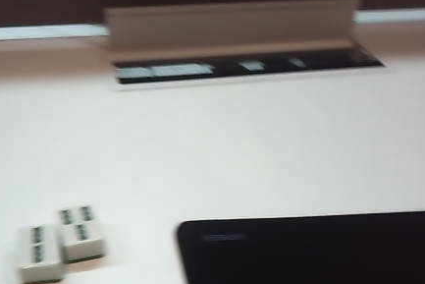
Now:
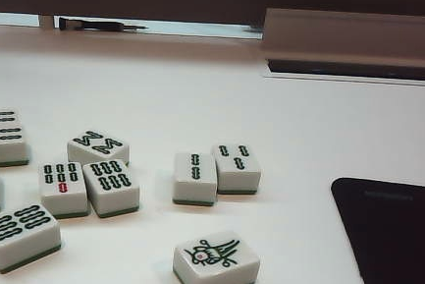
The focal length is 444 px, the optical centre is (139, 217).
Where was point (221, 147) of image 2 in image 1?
[63, 213]
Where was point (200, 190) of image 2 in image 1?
[44, 272]
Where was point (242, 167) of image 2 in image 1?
[85, 237]
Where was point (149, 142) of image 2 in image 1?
out of view
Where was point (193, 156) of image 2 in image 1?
[35, 231]
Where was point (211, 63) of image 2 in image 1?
[59, 78]
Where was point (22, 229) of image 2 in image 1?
out of view
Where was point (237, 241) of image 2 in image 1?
out of view
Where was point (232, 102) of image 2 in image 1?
[81, 132]
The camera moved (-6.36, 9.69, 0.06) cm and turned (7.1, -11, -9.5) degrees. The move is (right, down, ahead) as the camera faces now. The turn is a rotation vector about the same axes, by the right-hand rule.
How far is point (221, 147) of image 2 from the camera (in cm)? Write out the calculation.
Match in image 1: (63, 213)
Lens distortion: small
Without the rotation = (63, 213) rotated by (-7.1, 11, 9.5) degrees = (146, 262)
Disparity in y = 262 − 147 = 115 px
Pixels from centre = 262 − 217 = 45 px
Depth = (focal length × move down − pixels from centre × move ahead) / disparity = (444 × 9.69 − 45 × 0.06) / 115 = (4302.36 − 2.7) / 115 = 4299.66 / 115 = 37.4 cm
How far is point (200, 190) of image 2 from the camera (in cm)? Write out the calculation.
Match in image 1: (44, 272)
Lens distortion: small
Without the rotation = (44, 272) rotated by (-7.1, 11, 9.5) degrees = (117, 317)
Disparity in y = 317 − 190 = 127 px
Pixels from centre = 317 − 217 = 100 px
Depth = (focal length × move down − pixels from centre × move ahead) / disparity = (444 × 9.69 − 100 × 0.06) / 127 = (4302.36 − 6) / 127 = 4296.36 / 127 = 33.8 cm
